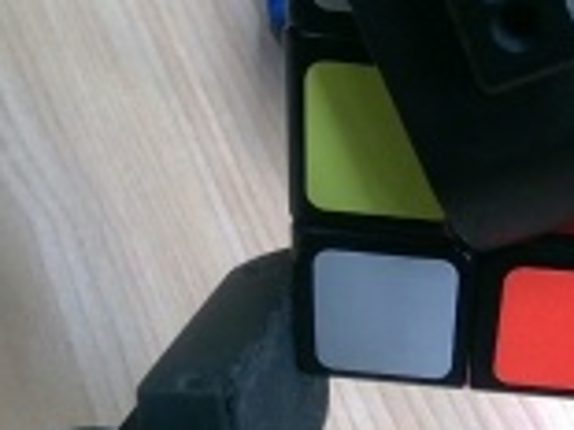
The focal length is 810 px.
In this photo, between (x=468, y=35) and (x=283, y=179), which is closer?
(x=468, y=35)

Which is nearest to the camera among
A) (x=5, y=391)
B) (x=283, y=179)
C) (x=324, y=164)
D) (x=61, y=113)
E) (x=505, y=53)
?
(x=505, y=53)

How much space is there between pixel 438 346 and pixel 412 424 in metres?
0.11

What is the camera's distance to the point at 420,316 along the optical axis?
8.0 cm

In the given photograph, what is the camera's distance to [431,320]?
80 millimetres

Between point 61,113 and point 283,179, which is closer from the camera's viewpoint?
point 61,113

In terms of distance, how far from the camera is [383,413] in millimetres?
181

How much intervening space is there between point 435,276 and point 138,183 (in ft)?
0.38

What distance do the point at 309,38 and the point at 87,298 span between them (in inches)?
4.01

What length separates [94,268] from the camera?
16.6 centimetres

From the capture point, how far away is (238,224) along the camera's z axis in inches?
7.58

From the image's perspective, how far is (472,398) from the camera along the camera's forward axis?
200 mm

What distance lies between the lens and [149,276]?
171 millimetres

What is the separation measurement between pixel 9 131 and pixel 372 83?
0.12 m

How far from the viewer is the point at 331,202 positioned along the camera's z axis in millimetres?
78

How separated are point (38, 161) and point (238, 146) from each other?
5.0 centimetres

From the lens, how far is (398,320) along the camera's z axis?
8.1 centimetres

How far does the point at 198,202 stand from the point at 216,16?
6.8cm

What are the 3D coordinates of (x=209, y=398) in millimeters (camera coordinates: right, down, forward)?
(-6, 15, 68)

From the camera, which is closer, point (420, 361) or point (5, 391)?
point (420, 361)

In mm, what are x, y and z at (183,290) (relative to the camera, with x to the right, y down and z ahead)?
(-20, 16, 174)

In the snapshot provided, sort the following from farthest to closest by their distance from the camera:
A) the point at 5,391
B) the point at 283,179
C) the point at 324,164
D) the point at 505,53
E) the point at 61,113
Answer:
the point at 283,179 → the point at 61,113 → the point at 5,391 → the point at 324,164 → the point at 505,53

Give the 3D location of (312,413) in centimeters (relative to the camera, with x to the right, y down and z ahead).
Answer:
(0.3, 2.3, 9.4)
